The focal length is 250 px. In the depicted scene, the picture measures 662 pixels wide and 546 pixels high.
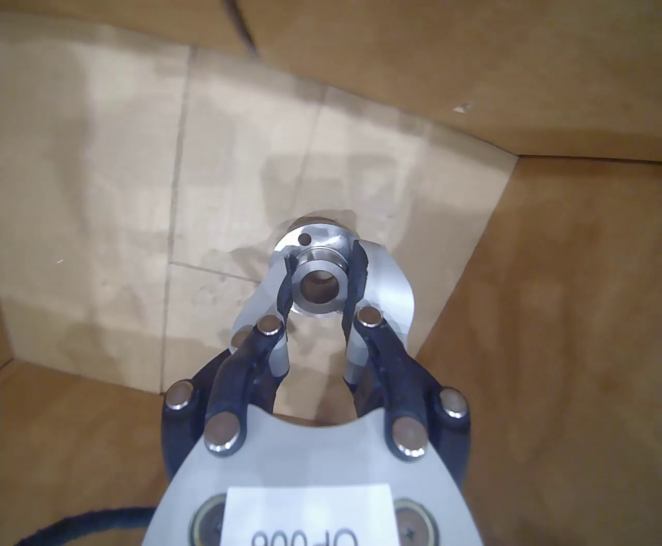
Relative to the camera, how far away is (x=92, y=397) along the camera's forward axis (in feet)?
0.531

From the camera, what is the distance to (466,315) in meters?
0.141

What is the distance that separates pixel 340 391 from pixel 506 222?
0.159 meters

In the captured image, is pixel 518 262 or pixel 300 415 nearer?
pixel 518 262

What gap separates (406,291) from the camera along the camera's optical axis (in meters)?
0.099

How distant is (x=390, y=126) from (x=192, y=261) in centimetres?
13.1

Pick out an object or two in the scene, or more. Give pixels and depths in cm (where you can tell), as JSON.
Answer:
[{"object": "flanged metal ring", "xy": [310, 241]}, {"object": "cardboard box", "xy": [570, 309], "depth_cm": 8.9}]

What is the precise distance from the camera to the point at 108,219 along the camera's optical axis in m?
0.132

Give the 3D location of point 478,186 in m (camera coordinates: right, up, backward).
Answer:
(0.089, 0.044, -0.136)

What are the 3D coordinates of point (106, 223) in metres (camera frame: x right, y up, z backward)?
(-0.118, 0.023, -0.132)

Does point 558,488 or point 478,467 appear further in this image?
point 478,467

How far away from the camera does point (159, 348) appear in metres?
0.165

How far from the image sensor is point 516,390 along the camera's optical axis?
102 mm

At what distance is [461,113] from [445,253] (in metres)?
0.080

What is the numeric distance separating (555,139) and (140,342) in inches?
9.66

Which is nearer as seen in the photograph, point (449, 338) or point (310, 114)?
point (310, 114)

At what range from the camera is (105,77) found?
0.351 feet

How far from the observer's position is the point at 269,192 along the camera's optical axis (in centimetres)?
13.1
